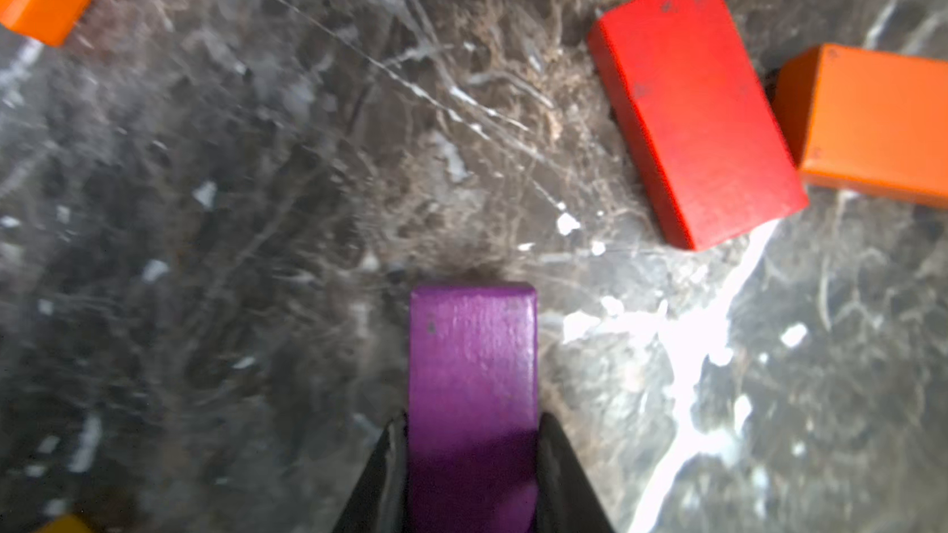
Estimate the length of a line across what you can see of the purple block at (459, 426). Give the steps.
Real span ≈ 2.9 cm
Edge pixels: (408, 426), (537, 426)
Span in the image = 537 − 408 = 129 px
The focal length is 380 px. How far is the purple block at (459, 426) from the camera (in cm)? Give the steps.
Distance = focal length × real span / span in the image = 380 × 2.9 / 129 = 8.5 cm
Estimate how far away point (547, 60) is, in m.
0.11
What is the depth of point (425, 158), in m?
0.11
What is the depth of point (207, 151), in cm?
12.0
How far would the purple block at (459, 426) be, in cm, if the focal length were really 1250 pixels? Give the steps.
Distance = focal length × real span / span in the image = 1250 × 2.9 / 129 = 28.1 cm
